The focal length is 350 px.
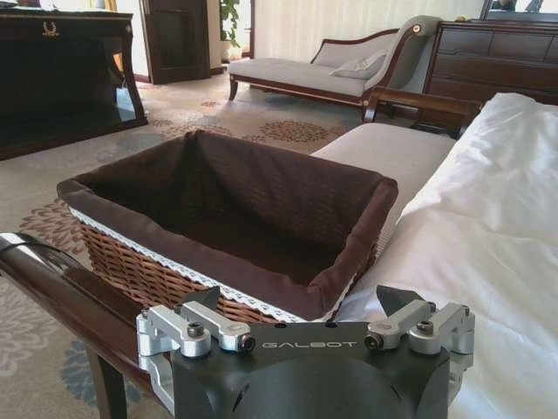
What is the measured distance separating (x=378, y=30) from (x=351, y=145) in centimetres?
241.0

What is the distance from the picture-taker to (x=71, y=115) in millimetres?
2489

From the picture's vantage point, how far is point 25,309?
1.074 metres

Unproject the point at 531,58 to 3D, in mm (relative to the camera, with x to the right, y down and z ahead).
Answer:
(1728, -1067, 2346)

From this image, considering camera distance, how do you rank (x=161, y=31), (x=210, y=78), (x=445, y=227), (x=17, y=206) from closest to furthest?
(x=445, y=227)
(x=17, y=206)
(x=161, y=31)
(x=210, y=78)

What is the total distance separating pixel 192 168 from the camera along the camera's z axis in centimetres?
67.8

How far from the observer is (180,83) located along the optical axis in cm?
393.9

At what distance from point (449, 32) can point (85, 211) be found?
2.901m

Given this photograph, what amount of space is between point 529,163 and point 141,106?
8.408 feet

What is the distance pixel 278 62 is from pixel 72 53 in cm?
179.5

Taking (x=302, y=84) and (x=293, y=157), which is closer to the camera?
(x=293, y=157)

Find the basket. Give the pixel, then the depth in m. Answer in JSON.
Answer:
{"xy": [132, 263], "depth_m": 0.463}

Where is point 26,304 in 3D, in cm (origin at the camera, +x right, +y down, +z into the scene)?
(-81.3, 28.9, 109.0)

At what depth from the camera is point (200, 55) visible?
4.129 m

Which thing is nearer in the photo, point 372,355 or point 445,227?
point 372,355

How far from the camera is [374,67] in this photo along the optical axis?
8.928 ft

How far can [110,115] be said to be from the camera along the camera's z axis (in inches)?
102.08

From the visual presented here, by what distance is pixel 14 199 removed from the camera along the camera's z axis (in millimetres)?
1640
